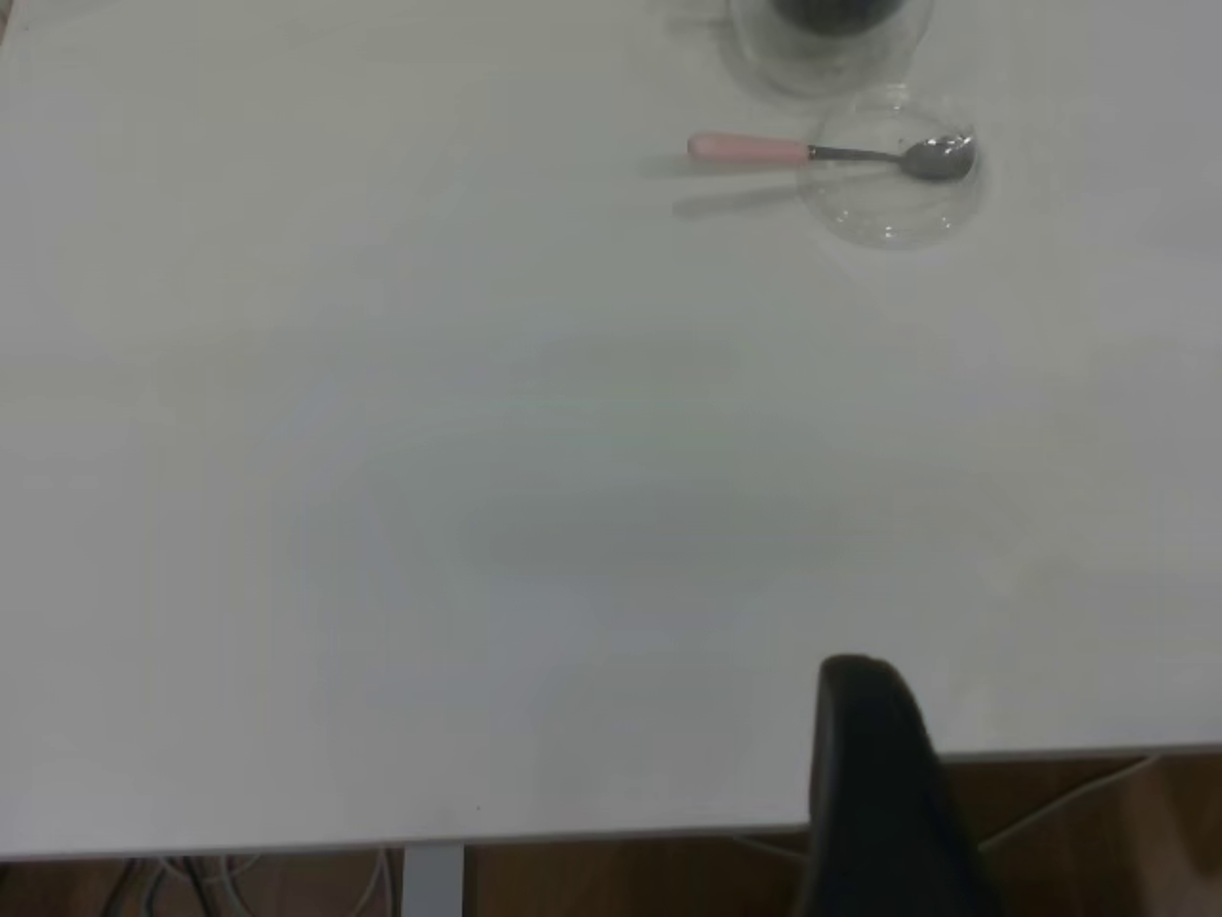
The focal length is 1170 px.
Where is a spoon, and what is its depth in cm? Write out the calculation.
Pixel: (944, 157)
Opposite edges: (690, 154), (974, 158)
Size in pixels = √((974 − 690)² + (158 − 154)²) = 284 px
Actual size ≈ 13.7 cm
Depth = focal length × actual size / size in pixels = 1170 × 13.7 / 284 = 56.4 cm
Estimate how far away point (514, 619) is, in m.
0.480
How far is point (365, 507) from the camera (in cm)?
50.3
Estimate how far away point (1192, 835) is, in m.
1.131
